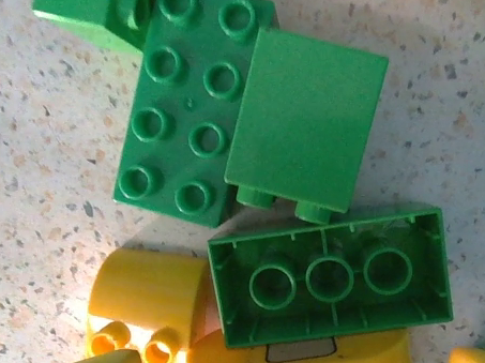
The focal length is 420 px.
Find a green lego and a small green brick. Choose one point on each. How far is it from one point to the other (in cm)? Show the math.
Green lego: pixel (367, 272), depth ≈ 11.5 cm
Small green brick: pixel (308, 108), depth ≈ 10.0 cm
Difference in the image plane ≈ 4.5 cm
Depth difference = 11.5 - 10.0 = 1.5 cm
Distance = √(difference in the image plane² + depth difference²) = √(4.5² + 1.5²) = 4.7 cm
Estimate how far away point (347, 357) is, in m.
0.104
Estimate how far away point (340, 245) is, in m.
0.118
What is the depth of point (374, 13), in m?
0.127
